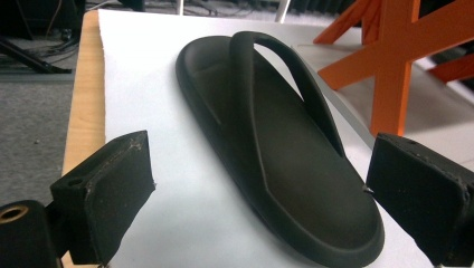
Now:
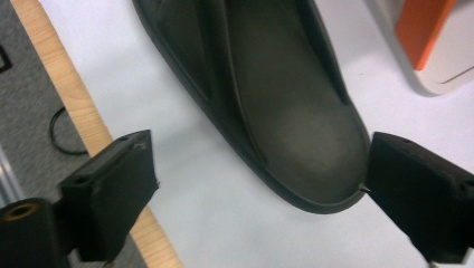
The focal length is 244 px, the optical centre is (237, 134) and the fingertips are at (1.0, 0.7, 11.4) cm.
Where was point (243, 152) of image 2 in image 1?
[249, 182]
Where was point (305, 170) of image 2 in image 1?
[314, 209]
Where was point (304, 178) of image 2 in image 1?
[312, 217]
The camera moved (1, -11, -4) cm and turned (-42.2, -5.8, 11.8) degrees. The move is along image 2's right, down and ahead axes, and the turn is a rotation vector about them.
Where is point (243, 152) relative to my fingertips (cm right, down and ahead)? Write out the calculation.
Match in image 1: (249, 182)
Lens distortion: small
Corrected for the turn = (249, 182) rotated by (42.2, 5.8, -11.8) degrees = (269, -20)
Disparity in y = -20 - 152 = -172 px
Pixels from centre = -20 - 134 = -154 px
Depth = (focal length · move down - pixels from centre · move ahead) / disparity = (244 · (-11) - (-154) · (-4)) / (-172) = (-2684 - 616) / (-172) = -3300 / (-172) = 19.2 cm
Right of the camera = (x - centre x) · depth / focal length = (243 - 237) · 19.2 / 244 = 0.5 cm
Down from the camera = (y - centre y) · depth / focal length = (152 - 134) · 19.2 / 244 = 1.4 cm
From the fingertips = (right, down, depth) - fingertips = (0.5, 1.4, 19.2) - (1.0, 0.7, 11.4) = (-0.5, 0.7, 7.8) cm
Is that point where the fingertips would close? no
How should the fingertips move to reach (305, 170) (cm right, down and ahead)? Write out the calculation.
Match in image 1: (314, 209)
Lens distortion: small
Corrected for the turn = (314, 209) rotated by (42.2, 5.8, -11.8) degrees = (346, -4)
Disparity in y = -4 - 170 = -174 px
Pixels from centre = -4 - 134 = -138 px
Depth = (focal length · move down - pixels from centre · move ahead) / disparity = (244 · (-11) - (-138) · (-4)) / (-174) = (-2684 - 552) / (-174) = -3236 / (-174) = 18.6 cm
Right of the camera = (x - centre x) · depth / focal length = (305 - 237) · 18.6 / 244 = 5.2 cm
Down from the camera = (y - centre y) · depth / focal length = (170 - 134) · 18.6 / 244 = 2.7 cm
From the fingertips = (right, down, depth) - fingertips = (5.2, 2.7, 18.6) - (1.0, 0.7, 11.4) = (4.2, 2.0, 7.2) cm
Is that point where the fingertips would close? no
